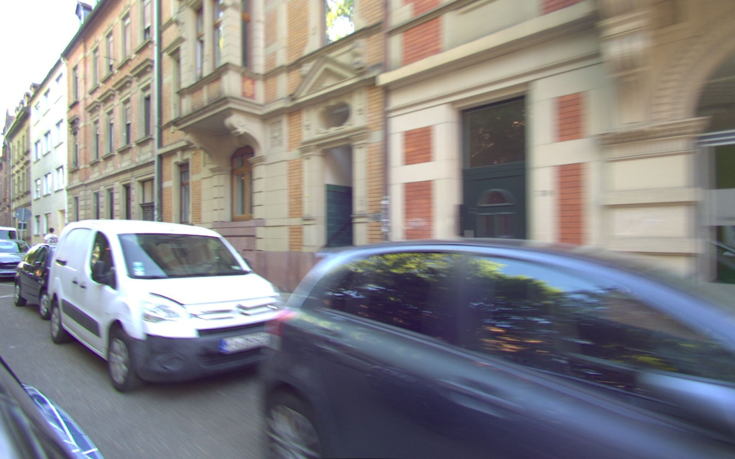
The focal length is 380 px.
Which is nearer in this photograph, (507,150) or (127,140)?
(507,150)

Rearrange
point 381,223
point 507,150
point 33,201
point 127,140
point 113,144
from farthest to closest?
point 33,201
point 113,144
point 127,140
point 507,150
point 381,223

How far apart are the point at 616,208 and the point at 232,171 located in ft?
31.4

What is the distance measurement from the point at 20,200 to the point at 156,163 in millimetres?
31940

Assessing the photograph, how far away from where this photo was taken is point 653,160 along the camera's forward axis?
14.5ft

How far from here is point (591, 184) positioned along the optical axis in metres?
4.91

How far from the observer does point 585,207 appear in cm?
496

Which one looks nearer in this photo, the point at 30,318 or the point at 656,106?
the point at 656,106

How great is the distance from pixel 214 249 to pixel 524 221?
14.7 feet

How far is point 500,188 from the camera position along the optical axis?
5.92 meters

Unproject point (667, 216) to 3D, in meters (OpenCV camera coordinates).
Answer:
(3.50, -0.13, 4.38)

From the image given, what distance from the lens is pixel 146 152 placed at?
15.1 m

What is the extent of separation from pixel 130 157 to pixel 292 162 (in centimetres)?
1085

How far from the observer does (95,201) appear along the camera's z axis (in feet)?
65.1

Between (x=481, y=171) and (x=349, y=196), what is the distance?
3931 millimetres

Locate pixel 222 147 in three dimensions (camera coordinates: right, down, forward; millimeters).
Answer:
(-4069, -2299, 11117)

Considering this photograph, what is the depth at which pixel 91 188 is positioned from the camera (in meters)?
19.9

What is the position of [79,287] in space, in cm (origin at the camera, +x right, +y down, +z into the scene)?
(-353, 72, 478)

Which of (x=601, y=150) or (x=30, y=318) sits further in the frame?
(x=30, y=318)

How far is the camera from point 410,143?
6793mm

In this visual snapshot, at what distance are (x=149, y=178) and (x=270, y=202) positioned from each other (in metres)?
8.00

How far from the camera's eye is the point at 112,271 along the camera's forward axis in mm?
4370

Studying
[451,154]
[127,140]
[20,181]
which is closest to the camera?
[451,154]
